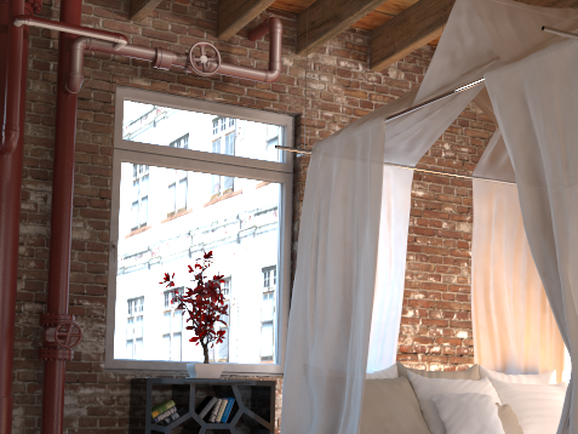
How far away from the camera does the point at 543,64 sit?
4.21 m

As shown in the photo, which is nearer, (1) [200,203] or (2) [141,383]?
(2) [141,383]

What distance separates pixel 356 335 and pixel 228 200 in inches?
86.4

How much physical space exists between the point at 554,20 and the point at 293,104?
2.76 meters

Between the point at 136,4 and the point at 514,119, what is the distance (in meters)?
3.26

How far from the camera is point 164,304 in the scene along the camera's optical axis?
6.92 m

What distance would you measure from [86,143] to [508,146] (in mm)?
3171

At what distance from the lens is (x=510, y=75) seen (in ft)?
14.4

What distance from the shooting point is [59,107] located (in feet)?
21.2

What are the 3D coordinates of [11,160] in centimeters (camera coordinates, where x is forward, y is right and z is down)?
(622, -154, -30)

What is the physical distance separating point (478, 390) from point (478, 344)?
0.47 m

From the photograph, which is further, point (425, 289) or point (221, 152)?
point (425, 289)

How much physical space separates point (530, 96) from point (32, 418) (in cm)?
362

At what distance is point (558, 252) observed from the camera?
4.03m

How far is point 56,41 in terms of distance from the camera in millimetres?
6766

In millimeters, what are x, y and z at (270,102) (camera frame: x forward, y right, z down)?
(7373, -120, -768)

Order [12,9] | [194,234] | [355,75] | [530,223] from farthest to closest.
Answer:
1. [355,75]
2. [194,234]
3. [12,9]
4. [530,223]

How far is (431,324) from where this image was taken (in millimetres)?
7711

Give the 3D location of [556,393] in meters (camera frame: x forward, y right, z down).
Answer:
(6.23, 1.60, 1.05)

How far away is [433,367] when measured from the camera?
766cm

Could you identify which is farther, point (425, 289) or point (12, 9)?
point (425, 289)

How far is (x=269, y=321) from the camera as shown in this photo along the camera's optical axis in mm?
7230

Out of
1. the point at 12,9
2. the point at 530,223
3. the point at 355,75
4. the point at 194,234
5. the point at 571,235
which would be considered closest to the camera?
the point at 571,235
